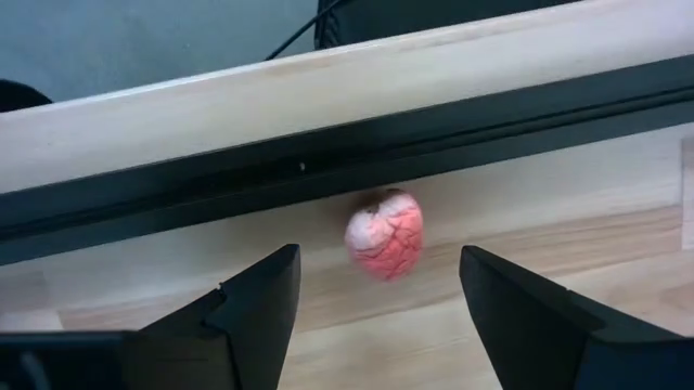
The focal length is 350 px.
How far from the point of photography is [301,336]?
5.09 inches

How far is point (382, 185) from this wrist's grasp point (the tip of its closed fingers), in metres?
0.023

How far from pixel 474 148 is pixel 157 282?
0.115 meters

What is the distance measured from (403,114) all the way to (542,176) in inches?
2.28

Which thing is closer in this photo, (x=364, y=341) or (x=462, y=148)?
(x=462, y=148)

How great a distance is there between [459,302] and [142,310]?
0.114 m

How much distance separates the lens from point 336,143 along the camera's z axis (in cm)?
10.5

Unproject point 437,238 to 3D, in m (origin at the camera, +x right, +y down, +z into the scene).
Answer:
(0.031, 0.014, 0.125)

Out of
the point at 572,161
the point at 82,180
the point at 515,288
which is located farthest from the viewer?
the point at 572,161

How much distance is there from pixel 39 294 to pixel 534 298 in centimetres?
15.4

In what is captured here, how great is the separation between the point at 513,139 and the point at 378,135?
1.65 inches

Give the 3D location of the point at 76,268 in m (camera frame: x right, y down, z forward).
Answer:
(-0.094, 0.024, 0.119)

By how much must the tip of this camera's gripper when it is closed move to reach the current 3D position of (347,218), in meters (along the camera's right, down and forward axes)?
(-0.011, -0.013, 0.008)

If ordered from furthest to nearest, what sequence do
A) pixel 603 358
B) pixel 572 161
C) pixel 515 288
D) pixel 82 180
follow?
1. pixel 572 161
2. pixel 82 180
3. pixel 515 288
4. pixel 603 358

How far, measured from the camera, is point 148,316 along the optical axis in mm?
122

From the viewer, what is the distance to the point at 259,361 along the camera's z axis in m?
0.072

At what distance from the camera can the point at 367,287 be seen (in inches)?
4.99

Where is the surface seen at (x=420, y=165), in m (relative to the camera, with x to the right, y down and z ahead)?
(0.022, -0.010, 0.108)

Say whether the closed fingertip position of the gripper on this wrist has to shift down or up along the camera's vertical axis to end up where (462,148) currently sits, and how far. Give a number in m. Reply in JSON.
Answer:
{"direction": "up", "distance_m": 0.034}

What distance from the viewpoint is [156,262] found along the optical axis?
119mm

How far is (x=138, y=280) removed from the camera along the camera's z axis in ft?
0.397

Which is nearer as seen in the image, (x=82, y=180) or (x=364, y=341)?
(x=82, y=180)

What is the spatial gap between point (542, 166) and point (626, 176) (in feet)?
0.107

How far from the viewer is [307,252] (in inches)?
4.73

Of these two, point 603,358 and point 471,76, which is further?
point 471,76

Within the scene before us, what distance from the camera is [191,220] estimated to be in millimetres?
108

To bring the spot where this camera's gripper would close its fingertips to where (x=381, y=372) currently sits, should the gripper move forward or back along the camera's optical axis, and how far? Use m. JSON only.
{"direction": "forward", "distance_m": 0.025}
